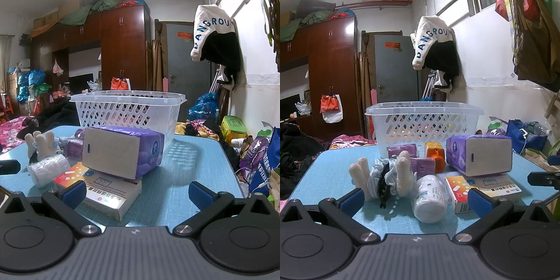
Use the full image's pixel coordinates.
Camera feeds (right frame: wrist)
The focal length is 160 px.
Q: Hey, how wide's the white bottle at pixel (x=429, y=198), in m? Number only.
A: 0.043
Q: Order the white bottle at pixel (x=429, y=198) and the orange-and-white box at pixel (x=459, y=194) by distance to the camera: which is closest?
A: white bottle
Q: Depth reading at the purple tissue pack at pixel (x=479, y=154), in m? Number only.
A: 0.245
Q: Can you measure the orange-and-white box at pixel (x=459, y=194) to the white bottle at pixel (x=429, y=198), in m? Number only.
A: 0.056
